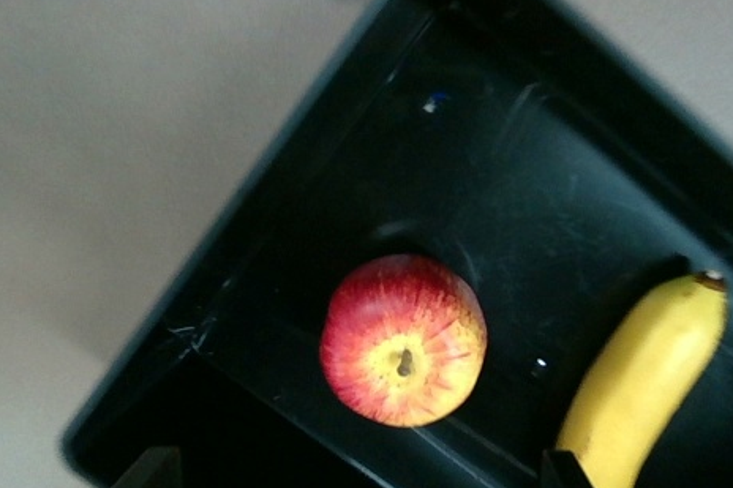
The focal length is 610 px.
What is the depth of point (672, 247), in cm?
29.7
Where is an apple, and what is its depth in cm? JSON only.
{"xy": [403, 341], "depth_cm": 24.7}
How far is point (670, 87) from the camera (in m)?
0.278
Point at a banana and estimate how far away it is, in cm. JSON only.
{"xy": [646, 375], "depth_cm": 27.4}
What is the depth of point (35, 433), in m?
0.354
